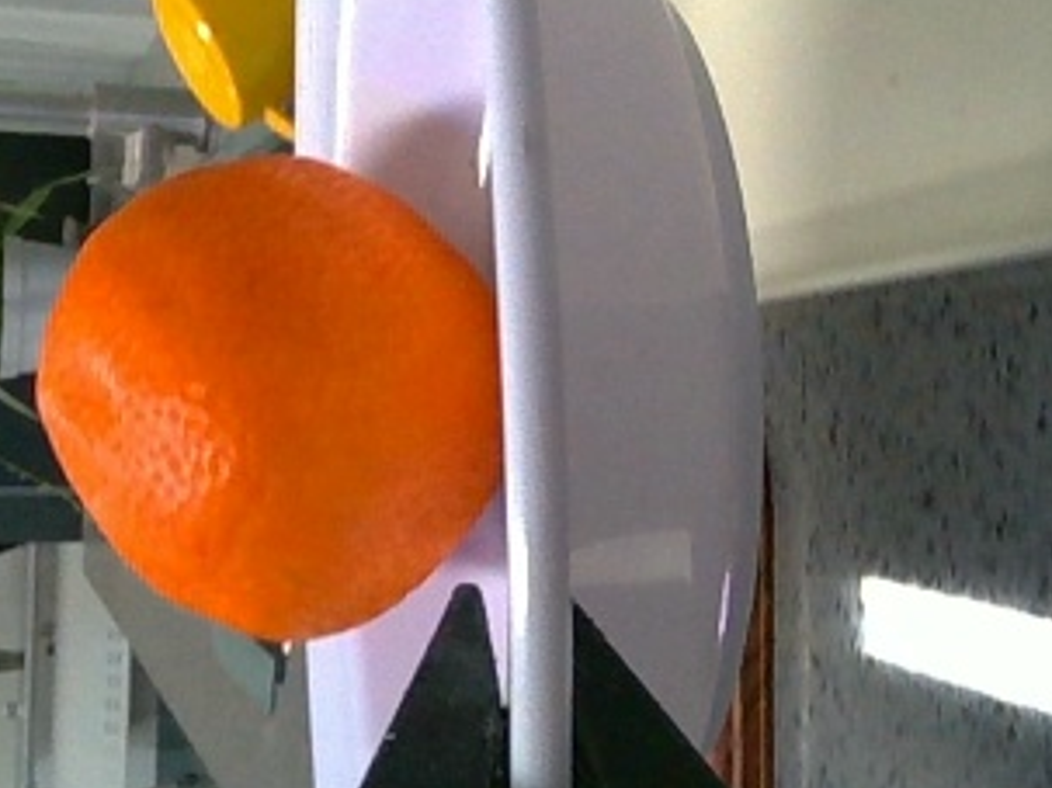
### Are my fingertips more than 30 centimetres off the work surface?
no

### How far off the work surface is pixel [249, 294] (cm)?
15.0 centimetres

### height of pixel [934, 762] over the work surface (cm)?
0.0 centimetres

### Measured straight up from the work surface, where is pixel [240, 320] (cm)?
15.1 centimetres

